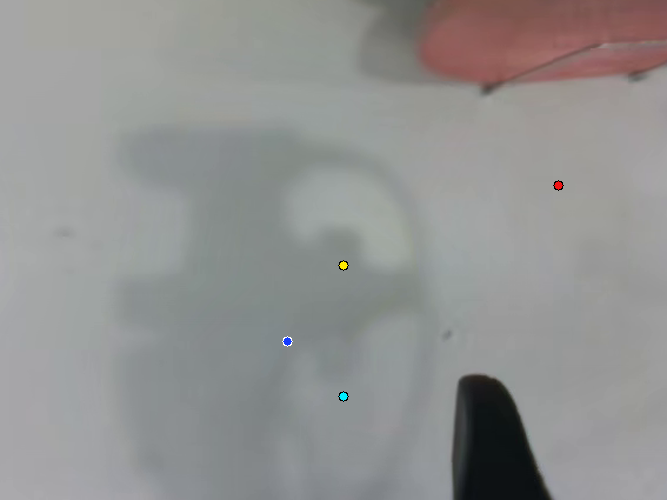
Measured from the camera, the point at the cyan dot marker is 16.4 inches away.
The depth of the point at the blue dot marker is 16.3 inches.
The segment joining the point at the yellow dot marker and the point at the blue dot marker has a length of 2.1 inches.
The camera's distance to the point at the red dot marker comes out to 16.4 inches.
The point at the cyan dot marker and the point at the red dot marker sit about 6.8 inches from each other.
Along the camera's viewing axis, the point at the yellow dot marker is 16.2 inches out.
